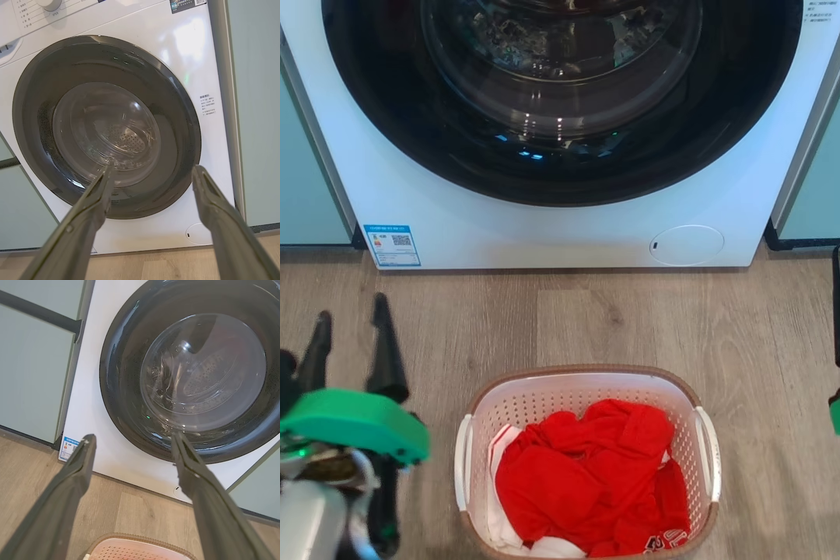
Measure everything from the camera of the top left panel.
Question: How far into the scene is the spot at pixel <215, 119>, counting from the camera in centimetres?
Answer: 45.7

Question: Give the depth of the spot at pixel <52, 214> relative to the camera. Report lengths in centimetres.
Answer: 69.9

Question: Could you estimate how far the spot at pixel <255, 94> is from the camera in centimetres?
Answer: 43.5

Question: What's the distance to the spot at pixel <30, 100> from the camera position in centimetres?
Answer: 48.1

